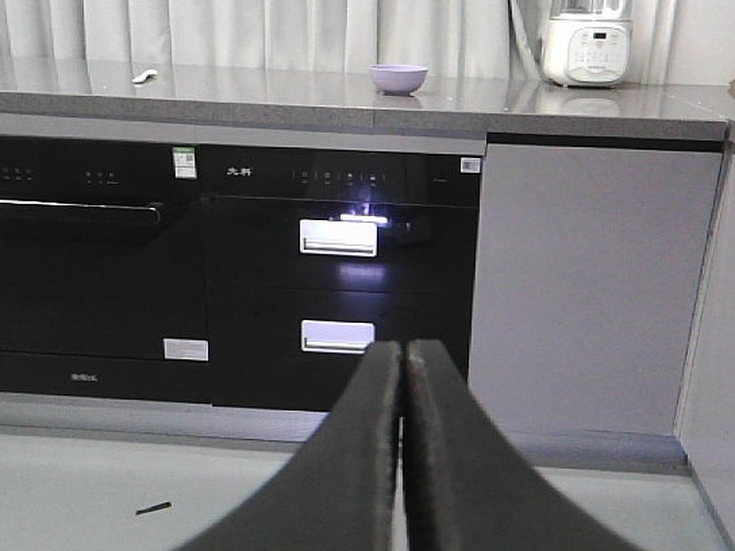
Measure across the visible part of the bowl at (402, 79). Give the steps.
Real span ~ 11.6 cm
Endpoints: (372, 79), (424, 79)
Span in pixels = 424 - 372 = 52 px
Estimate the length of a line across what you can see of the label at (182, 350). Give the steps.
Real span ~ 9.9 cm
Endpoints: (164, 350), (207, 350)
Span in pixels = 207 - 164 = 43 px
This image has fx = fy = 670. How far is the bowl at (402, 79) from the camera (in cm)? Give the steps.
Depth = focal length * real span / span in pixels = 670 * 11.6 / 52 = 149.5 cm
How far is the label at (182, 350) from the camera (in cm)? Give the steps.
Depth = focal length * real span / span in pixels = 670 * 9.9 / 43 = 154.3 cm
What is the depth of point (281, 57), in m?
1.94
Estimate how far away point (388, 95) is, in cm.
149.6
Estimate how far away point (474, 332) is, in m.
1.48
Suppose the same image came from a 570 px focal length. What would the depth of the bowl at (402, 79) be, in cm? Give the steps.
Depth = focal length * real span / span in pixels = 570 * 11.6 / 52 = 127.2 cm
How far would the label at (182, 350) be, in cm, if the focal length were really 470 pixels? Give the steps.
Depth = focal length * real span / span in pixels = 470 * 9.9 / 43 = 108.2 cm
